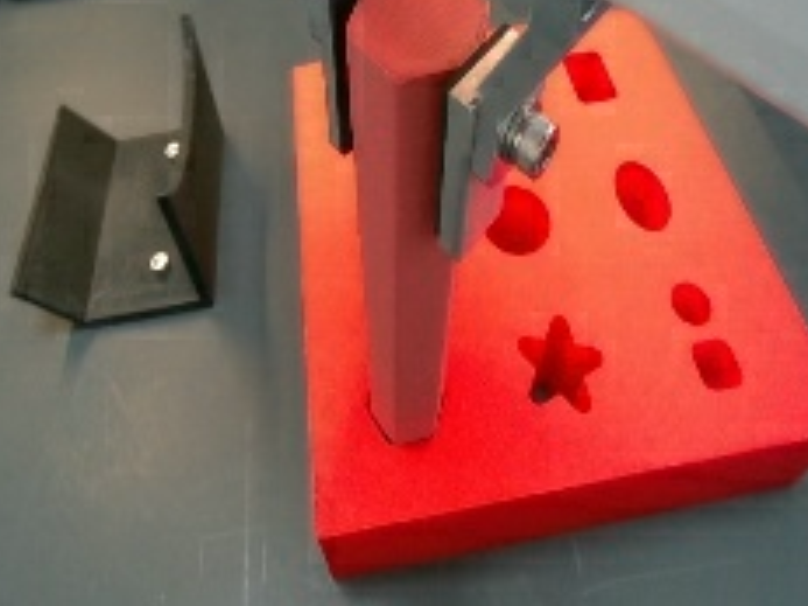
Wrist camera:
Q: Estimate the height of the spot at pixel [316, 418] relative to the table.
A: 4.9 cm
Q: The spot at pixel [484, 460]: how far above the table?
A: 4.9 cm
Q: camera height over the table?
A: 26.8 cm
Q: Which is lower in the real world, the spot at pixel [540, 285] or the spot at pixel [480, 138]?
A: the spot at pixel [540, 285]
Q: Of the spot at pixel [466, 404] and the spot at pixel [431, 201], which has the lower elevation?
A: the spot at pixel [466, 404]
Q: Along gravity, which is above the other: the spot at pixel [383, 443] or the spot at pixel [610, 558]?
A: the spot at pixel [383, 443]
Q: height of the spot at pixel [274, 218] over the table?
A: 0.0 cm
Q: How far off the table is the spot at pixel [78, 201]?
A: 2.0 cm
